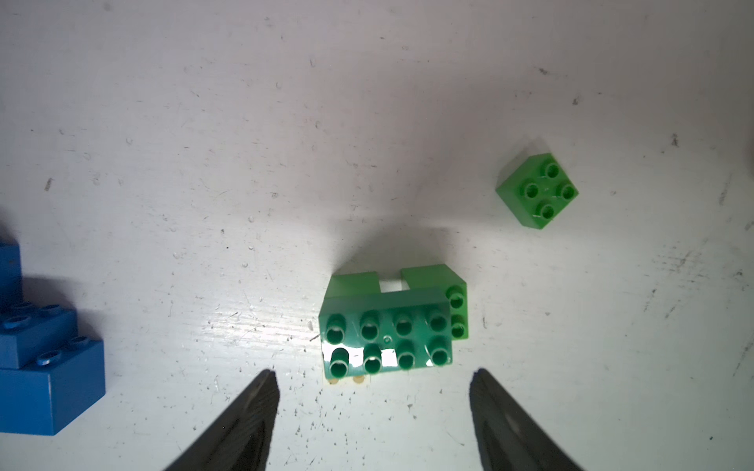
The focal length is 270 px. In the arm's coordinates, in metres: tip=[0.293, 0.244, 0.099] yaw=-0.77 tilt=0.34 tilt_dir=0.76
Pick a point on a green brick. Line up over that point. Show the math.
Green brick: at (383, 332)
Going straight down, the gripper lands at: (375, 343)
Gap right in the picture ≈ 0.003 m
Gap up in the picture ≈ 0.004 m
Picture right, in the arm's axes = (cos(yaw), sin(yaw)) = (cos(-0.77), sin(-0.77)) = (0.718, -0.696)
Picture up, in the arm's axes = (-sin(yaw), cos(yaw)) = (0.696, 0.718)
Move = gap right · picture right + gap up · picture up = 0.003 · (0.718, -0.696) + 0.004 · (0.696, 0.718) = (0.005, 0.001) m
Goal = tip + move = (0.293, 0.244) + (0.005, 0.001) = (0.298, 0.245) m
Distance to move = √(0.005² + 0.001²) = 0.005 m
Already lined up (within 0.02 m)? 0.005 < 0.02, so yes
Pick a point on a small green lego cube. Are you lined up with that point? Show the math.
Small green lego cube: at (538, 190)
Going straight down, the gripper lands at: (375, 343)
Gap right in the picture ≈ 0.096 m
Gap up in the picture ≈ 0.066 m
Picture right, in the arm's axes = (cos(yaw), sin(yaw)) = (cos(-0.77), sin(-0.77)) = (0.718, -0.696)
Picture up, in the arm's axes = (-sin(yaw), cos(yaw)) = (0.696, 0.718)
Move = gap right · picture right + gap up · picture up = 0.096 · (0.718, -0.696) + 0.066 · (0.696, 0.718) = (0.115, -0.019) m
Goal = tip + move = (0.293, 0.244) + (0.115, -0.019) = (0.408, 0.225) m
Distance to move = √(0.115² + (-0.019)²) = 0.117 m
Lined up (within 0.02 m)? 0.117 ≥ 0.02, so no
